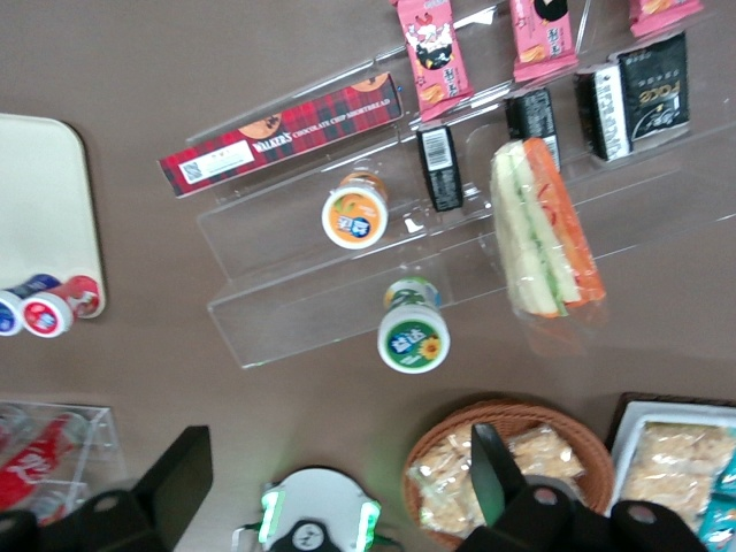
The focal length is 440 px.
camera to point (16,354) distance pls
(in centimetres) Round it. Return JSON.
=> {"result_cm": 67}
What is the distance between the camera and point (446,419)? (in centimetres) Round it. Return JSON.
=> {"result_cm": 61}
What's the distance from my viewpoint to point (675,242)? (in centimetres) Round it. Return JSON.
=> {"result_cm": 54}
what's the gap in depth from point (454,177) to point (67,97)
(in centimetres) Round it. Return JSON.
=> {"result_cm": 14}
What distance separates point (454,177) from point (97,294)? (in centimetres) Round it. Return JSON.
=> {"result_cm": 51}
